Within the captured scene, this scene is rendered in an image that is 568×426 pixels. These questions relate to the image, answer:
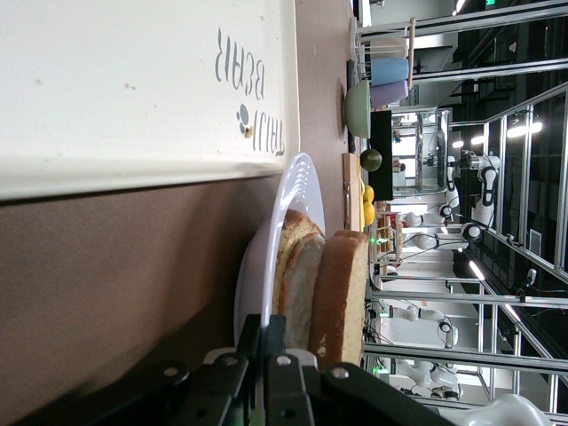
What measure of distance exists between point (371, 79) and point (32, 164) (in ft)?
3.502

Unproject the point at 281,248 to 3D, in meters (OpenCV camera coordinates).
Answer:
(-0.003, 0.020, 0.212)

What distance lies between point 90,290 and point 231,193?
0.373 ft

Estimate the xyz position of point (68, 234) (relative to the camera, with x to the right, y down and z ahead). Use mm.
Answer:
(-66, 5, 102)

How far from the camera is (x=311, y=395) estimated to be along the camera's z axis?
0.357 feet

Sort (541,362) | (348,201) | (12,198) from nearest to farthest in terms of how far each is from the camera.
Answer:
(12,198)
(348,201)
(541,362)

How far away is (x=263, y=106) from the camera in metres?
0.258

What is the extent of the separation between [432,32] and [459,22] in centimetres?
7.9

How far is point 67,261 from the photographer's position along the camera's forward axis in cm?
10.2

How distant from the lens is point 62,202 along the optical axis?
101 mm

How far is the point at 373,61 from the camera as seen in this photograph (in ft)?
3.305

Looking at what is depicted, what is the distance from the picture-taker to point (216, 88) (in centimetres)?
18.8

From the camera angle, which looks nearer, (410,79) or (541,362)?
(410,79)

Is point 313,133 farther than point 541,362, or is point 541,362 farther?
point 541,362

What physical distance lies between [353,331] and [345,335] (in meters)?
0.022

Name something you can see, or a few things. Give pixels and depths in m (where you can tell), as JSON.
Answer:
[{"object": "tray", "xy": [133, 90], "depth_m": 0.126}, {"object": "plate", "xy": [263, 257]}]

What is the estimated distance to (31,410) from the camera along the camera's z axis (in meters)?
0.092

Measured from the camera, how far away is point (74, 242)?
10.4 centimetres
